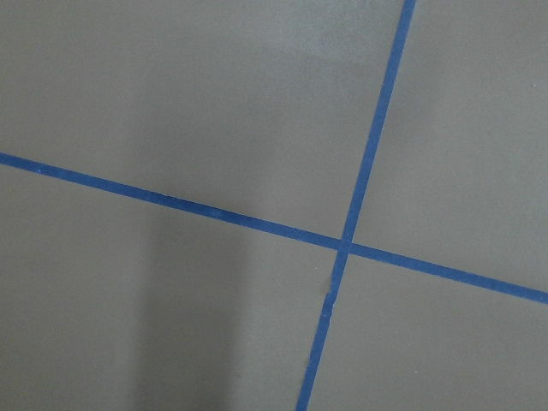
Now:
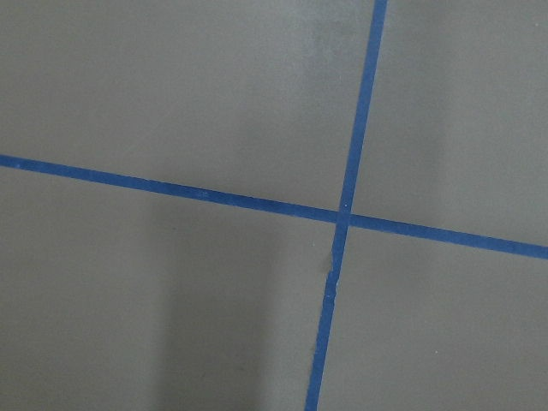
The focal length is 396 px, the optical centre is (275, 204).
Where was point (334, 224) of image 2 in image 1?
[335, 251]
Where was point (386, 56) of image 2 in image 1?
[397, 101]
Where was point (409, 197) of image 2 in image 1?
[405, 232]
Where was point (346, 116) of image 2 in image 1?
[355, 153]
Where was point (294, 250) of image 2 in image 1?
[297, 272]
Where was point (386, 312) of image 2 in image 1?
[375, 333]
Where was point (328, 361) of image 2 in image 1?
[319, 374]
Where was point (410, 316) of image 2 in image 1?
[396, 339]
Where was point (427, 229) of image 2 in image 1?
[419, 263]
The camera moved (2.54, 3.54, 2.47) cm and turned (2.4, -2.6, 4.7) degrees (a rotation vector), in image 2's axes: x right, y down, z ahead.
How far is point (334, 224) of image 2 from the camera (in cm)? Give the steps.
Match in image 1: (335, 251)
Lens distortion: small
With the camera's turn undone = (335, 251) rotated by (-2.4, 2.6, -4.7) degrees = (358, 262)
Shift in y = 262 - 224 = 38 px
Pixels from centre = 262 - 204 = 58 px
Depth = (focal length · move down - pixels from centre · move ahead) / shift = (396 · 3.54 - 58 · 2.47) / 38 = (1401.84 - 143.26) / 38 = 1258.58 / 38 = 33.1 cm
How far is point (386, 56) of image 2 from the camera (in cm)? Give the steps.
Match in image 1: (397, 101)
Lens distortion: small
With the camera's turn undone = (397, 101) rotated by (-2.4, 2.6, -4.7) degrees = (407, 107)
Shift in y = 107 - 56 = 51 px
Pixels from centre = 107 - 204 = -97 px
Depth = (focal length · move down - pixels from centre · move ahead) / shift = (396 · 3.54 - (-97) · 2.47) / 51 = (1401.84 - (-239.59)) / 51 = 1641.43 / 51 = 32.2 cm
